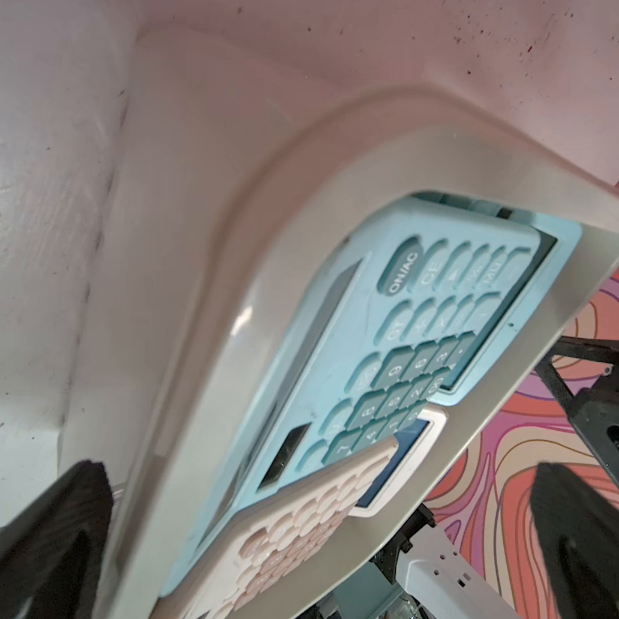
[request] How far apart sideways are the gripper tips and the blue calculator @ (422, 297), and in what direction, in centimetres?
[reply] Right 2.6cm.
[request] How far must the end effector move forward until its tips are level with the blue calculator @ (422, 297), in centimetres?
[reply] About 5.1cm.
